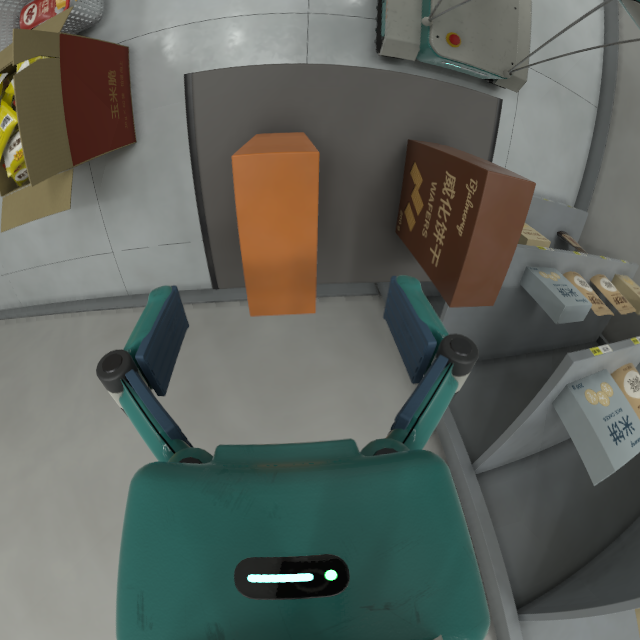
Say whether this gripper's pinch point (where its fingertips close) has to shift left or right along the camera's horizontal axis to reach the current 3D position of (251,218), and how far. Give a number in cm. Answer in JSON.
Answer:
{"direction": "left", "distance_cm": 3.0}

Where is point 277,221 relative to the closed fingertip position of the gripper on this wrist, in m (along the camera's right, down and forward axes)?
(-0.012, -0.057, 0.057)

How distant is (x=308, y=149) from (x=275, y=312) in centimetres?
13.0

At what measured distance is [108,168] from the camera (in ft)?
2.558

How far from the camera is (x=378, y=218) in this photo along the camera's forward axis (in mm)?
373

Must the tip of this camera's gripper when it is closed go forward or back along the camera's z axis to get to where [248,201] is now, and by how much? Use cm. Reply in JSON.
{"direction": "forward", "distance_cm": 4.5}

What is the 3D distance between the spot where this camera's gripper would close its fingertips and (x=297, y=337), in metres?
0.851

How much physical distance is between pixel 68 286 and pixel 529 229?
6.527 feet

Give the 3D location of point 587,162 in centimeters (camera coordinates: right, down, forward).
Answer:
(129.0, -76.0, 87.0)

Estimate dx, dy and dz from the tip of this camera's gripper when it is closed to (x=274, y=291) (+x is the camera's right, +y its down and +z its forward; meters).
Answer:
(-0.019, -0.013, 0.094)

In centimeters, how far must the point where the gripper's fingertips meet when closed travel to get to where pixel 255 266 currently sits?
8.8

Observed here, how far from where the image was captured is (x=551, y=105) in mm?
726

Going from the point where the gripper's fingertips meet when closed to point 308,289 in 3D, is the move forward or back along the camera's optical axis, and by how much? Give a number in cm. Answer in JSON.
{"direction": "forward", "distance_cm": 9.6}

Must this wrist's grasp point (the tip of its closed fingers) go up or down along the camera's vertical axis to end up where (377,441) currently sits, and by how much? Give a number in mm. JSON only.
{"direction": "down", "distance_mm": 40}

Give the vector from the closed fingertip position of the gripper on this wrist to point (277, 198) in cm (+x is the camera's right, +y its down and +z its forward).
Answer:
(-1.1, -7.0, 4.6)

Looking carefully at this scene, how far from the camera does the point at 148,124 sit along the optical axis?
718 mm

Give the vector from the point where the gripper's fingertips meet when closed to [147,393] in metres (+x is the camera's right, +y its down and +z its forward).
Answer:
(-0.036, 0.032, -0.057)

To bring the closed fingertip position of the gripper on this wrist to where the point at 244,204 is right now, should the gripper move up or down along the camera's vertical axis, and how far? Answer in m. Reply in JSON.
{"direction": "up", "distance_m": 0.066}

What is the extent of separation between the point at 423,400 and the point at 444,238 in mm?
221

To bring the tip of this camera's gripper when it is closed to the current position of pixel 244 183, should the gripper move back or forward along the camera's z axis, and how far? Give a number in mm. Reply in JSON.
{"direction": "forward", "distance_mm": 36}
